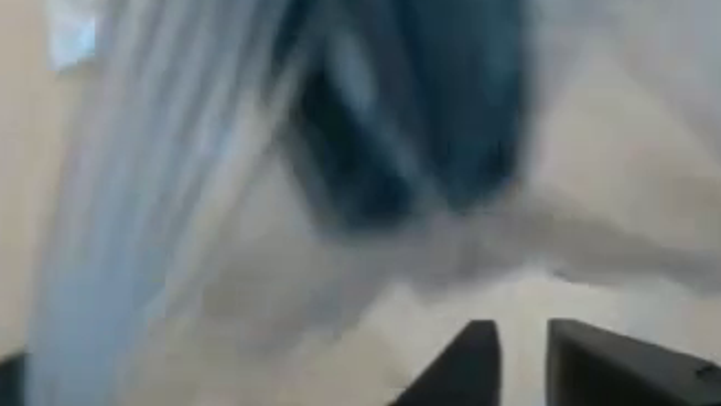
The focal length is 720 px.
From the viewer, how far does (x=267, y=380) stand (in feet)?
0.61

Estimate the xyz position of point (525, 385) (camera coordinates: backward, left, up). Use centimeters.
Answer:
(-19.0, -4.6, -5.0)

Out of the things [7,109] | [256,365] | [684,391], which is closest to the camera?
[684,391]

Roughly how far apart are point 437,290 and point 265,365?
1.99 inches

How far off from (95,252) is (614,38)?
17.5 cm

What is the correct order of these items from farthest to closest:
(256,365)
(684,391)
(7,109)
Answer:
(7,109) > (256,365) > (684,391)

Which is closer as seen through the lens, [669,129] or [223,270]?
[223,270]

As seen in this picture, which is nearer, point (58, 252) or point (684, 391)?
point (684, 391)

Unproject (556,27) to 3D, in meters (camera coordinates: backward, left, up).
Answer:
(-0.237, -0.067, 0.059)

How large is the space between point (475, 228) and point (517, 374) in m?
0.04

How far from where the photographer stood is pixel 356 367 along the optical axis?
0.19 meters

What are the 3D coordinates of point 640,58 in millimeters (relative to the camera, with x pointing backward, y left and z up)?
(-235, -96, 49)

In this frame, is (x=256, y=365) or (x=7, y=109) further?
(x=7, y=109)

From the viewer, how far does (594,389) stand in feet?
0.27

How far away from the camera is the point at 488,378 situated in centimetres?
8.0

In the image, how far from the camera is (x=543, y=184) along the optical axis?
0.704ft

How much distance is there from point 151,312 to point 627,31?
0.579 ft

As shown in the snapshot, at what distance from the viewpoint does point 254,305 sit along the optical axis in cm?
19.5

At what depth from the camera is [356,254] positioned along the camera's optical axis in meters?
0.20

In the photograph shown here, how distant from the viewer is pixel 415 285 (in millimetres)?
200

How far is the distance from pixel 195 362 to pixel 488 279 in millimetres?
82

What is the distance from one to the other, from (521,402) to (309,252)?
0.233 ft

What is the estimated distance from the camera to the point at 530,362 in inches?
7.60
